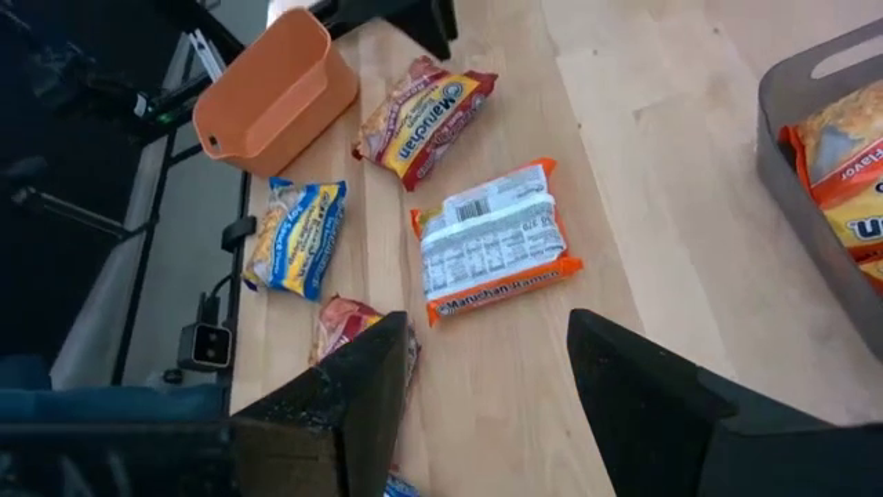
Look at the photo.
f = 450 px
After releasing the orange Maruchan packet at [491, 234], which way in the camera image should the wrist move to get to the blue-and-yellow packet at [286, 267], right or left?
A: right B: left
Answer:
B
If the arm on the image's left takes whichever of the two is further left, which does it take, the orange Maruchan packet at [491, 234] or the blue-and-yellow packet at [286, 267]?
A: the orange Maruchan packet B: the blue-and-yellow packet
Answer:
B
